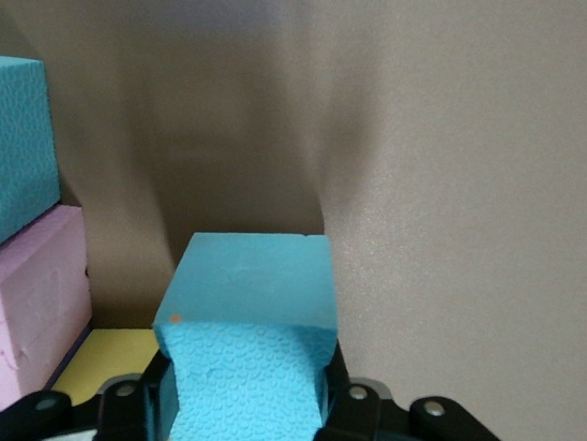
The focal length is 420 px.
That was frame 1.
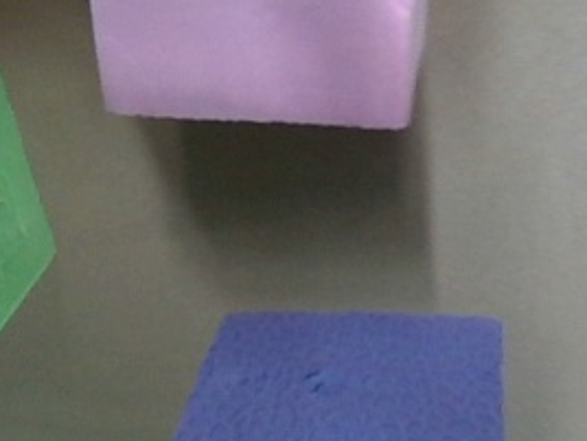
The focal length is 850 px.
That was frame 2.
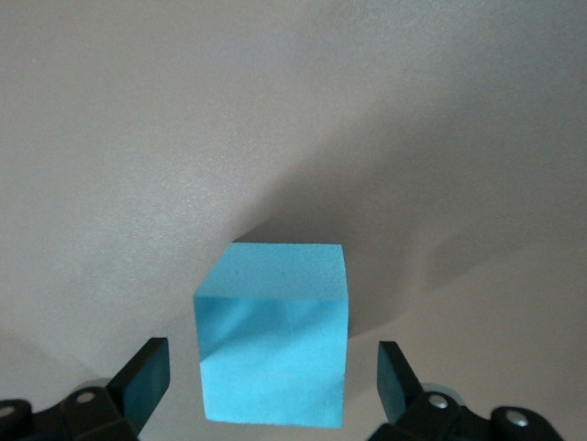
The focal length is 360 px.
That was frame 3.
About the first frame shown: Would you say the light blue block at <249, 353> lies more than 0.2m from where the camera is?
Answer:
No
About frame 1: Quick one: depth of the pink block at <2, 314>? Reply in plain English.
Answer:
The z-distance from the camera to the pink block at <2, 314> is 0.135m.
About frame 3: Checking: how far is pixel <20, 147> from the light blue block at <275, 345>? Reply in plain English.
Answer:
Measured point to point, pixel <20, 147> and the light blue block at <275, 345> are 0.169m apart.
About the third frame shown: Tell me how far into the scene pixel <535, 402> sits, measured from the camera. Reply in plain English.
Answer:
Pixel <535, 402> appears at a camera distance of 0.204m.
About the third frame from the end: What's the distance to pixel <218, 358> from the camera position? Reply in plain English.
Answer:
Relative to the camera, pixel <218, 358> sits at a depth of 0.130m.
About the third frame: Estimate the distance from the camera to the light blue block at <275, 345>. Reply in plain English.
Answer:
From the lens, the light blue block at <275, 345> is about 0.137m away.
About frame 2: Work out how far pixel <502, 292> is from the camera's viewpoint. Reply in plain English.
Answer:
Pixel <502, 292> is at a depth of 0.240m.
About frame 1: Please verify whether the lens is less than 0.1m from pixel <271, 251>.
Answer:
No
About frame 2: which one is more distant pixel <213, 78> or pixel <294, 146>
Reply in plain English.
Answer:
Depth comparison of pixel <213, 78> and pixel <294, 146>: the farther is pixel <294, 146>.
